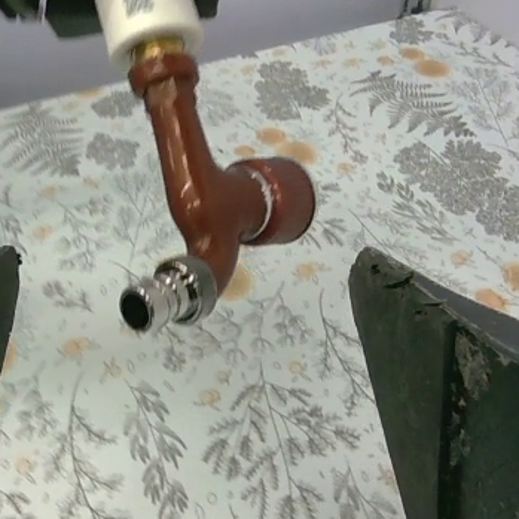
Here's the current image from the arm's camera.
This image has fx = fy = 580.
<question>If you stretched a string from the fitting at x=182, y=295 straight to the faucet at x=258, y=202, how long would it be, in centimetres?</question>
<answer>Roughly 5 centimetres.</answer>
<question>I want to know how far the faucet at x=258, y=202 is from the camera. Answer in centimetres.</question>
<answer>It's 22 centimetres away.</answer>
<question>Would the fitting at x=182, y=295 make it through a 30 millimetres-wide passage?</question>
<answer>yes</answer>
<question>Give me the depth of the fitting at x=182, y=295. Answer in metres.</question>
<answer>Somewhere near 0.18 metres.</answer>
